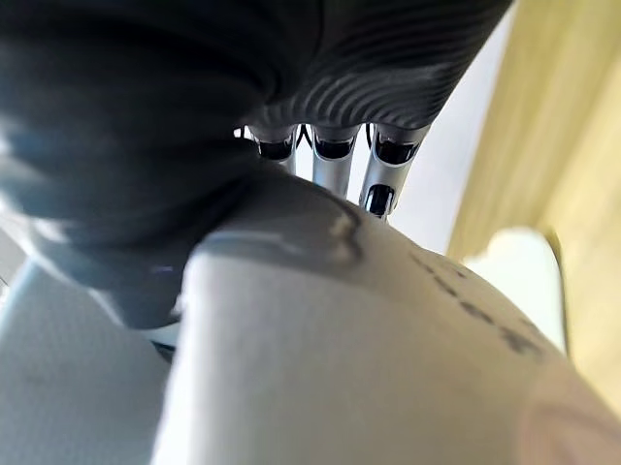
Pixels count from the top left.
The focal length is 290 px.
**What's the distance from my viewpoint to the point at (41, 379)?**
The point at (41, 379) sits 1.8in from the camera.

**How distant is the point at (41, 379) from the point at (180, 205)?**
In the real scene, the point at (180, 205) and the point at (41, 379) are separated by 1.4in, point to point.

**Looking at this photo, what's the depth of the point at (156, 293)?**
The depth of the point at (156, 293) is 1.9in.

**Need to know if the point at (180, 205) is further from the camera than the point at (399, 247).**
no

